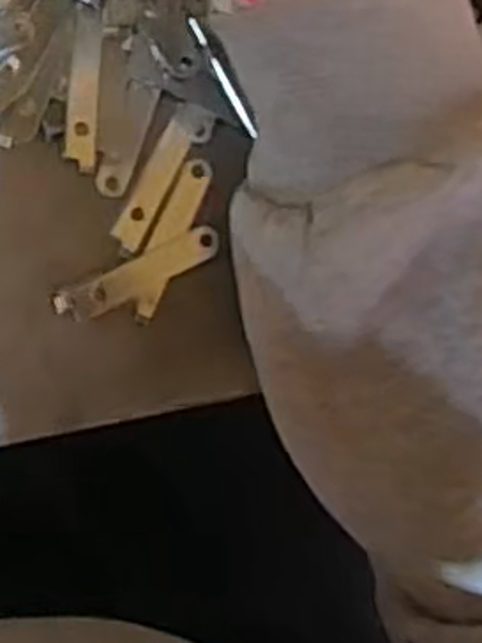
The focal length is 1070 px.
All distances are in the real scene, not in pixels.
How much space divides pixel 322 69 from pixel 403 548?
0.472 ft

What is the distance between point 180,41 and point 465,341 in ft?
0.418

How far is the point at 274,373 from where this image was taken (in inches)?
12.19

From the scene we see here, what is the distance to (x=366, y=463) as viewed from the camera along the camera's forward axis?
311 mm

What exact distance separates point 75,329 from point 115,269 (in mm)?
22

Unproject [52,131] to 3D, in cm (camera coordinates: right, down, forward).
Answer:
(-5.7, -5.8, 31.9)

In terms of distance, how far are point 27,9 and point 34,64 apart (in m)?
0.017

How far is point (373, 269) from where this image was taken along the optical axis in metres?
0.272

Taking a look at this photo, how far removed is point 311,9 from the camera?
257 millimetres

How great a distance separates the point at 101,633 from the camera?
1.235ft

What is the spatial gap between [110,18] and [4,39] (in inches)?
1.30

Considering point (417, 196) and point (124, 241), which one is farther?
point (124, 241)

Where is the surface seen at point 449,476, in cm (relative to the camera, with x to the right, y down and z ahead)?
(5.5, 4.1, 29.4)

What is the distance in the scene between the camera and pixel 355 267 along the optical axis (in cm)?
27.1

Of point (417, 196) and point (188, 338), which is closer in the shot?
point (417, 196)

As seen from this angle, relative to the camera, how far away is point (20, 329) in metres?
0.320

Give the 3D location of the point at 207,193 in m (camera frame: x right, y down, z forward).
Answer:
(-0.011, -0.040, 0.330)

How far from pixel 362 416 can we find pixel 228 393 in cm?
4.5

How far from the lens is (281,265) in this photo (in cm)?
28.4

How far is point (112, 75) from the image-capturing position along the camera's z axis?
323 mm
